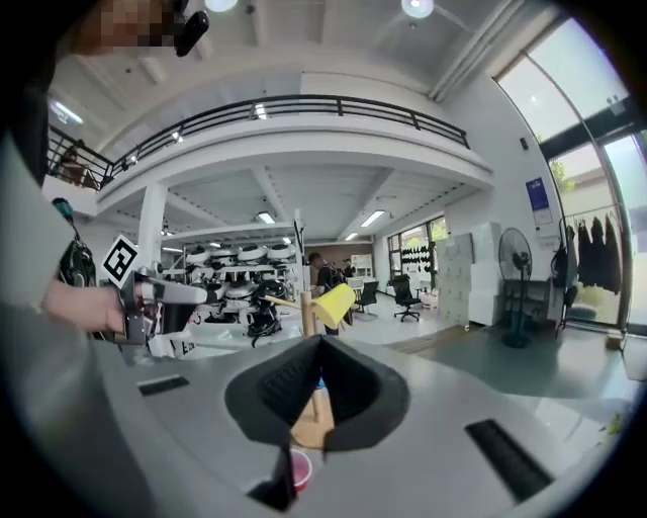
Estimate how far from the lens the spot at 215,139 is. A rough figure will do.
It's 1.3 m away.
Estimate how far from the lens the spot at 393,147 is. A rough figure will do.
It's 1.5 m away.
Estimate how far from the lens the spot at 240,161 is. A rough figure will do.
It's 1.4 m away.
